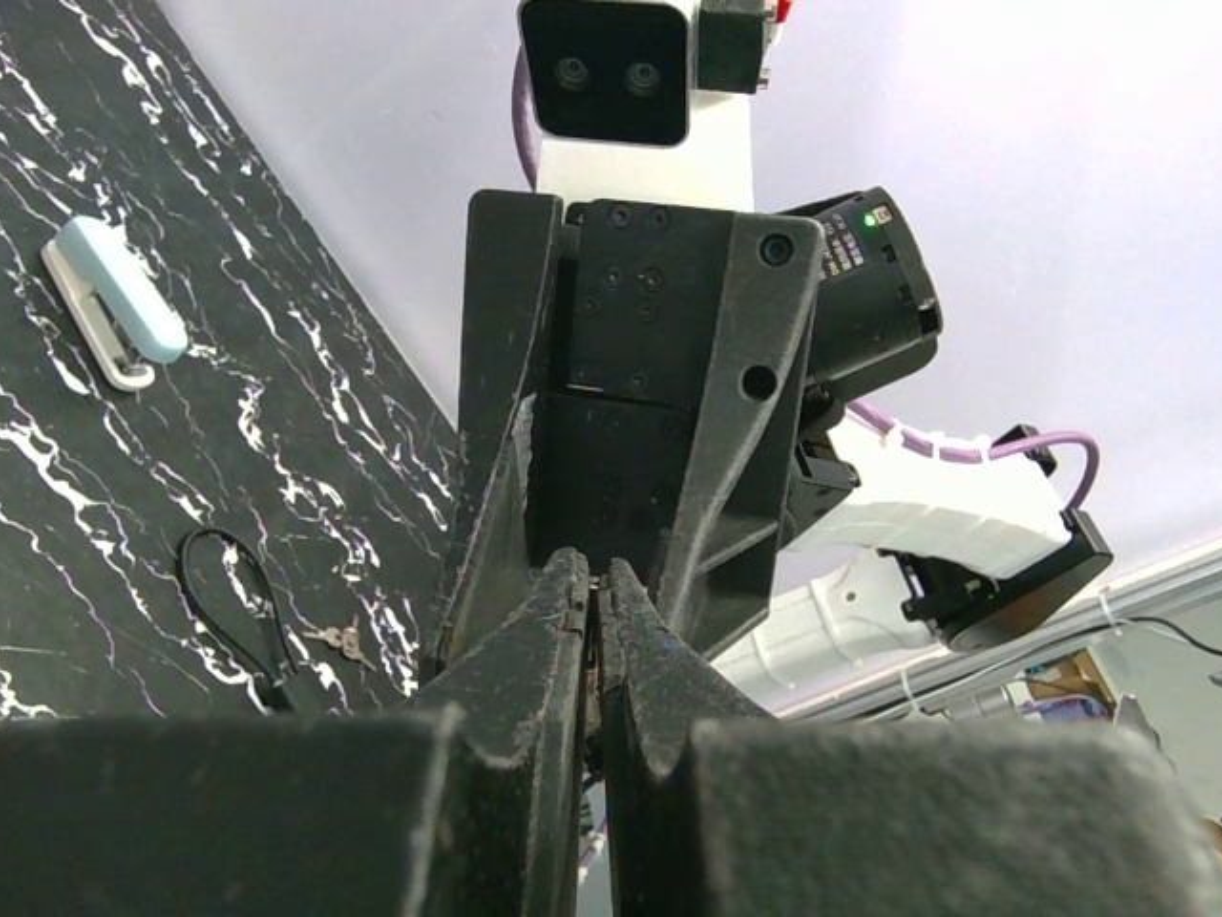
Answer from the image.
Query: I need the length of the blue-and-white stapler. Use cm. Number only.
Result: 10.0
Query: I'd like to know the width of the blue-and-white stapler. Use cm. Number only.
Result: 5.0
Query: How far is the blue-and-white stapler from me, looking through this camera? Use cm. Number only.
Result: 49.3
